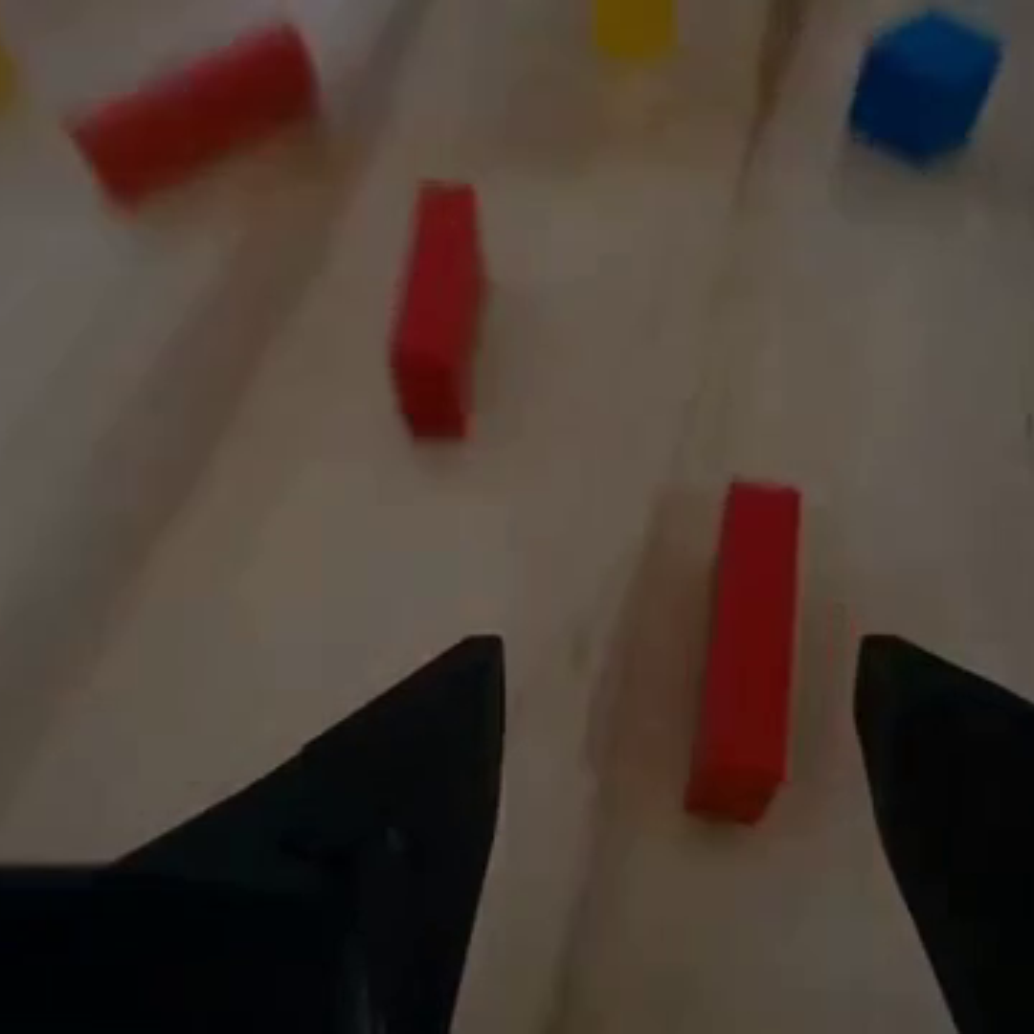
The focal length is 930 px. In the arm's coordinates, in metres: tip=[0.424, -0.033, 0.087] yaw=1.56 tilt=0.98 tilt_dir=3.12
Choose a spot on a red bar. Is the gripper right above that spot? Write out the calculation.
Red bar: pixel (153, 139)
Where the gripper would land: (647, 885)
Error right in the picture ≈ -0.144 m
Error up in the picture ≈ 0.204 m
Picture right, in the arm's axes = (cos(yaw), sin(yaw)) = (cos(1.56), sin(1.56)) = (0.011, 1.000)
Picture up, in the arm's axes = (-sin(yaw), cos(yaw)) = (-1.000, 0.011)
Move = error right · picture right + error up · picture up = -0.144 · (0.011, 1.000) + 0.204 · (-1.000, 0.011) = (-0.206, -0.142) m
Goal = tip + move = (0.424, -0.033) + (-0.206, -0.142) = (0.218, -0.175) m
Length of the move = √((-0.206)² + (-0.142)²) = 0.250 m
Lined up (within 0.02 m)? 0.250 ≥ 0.02, so no
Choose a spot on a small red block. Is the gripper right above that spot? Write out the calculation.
Small red block: pixel (742, 745)
Where the gripper would land: (647, 885)
Error right in the picture ≈ 0.015 m
Error up in the picture ≈ 0.015 m
Picture right, in the arm's axes = (cos(yaw), sin(yaw)) = (cos(1.56), sin(1.56)) = (0.011, 1.000)
Picture up, in the arm's axes = (-sin(yaw), cos(yaw)) = (-1.000, 0.011)
Move = error right · picture right + error up · picture up = 0.015 · (0.011, 1.000) + 0.015 · (-1.000, 0.011) = (-0.015, 0.015) m
Goal = tip + move = (0.424, -0.033) + (-0.015, 0.015) = (0.409, -0.018) m
Length of the move = √((-0.015)² + 0.015²) = 0.021 m
Lined up (within 0.02 m)? 0.021 ≥ 0.02, so no
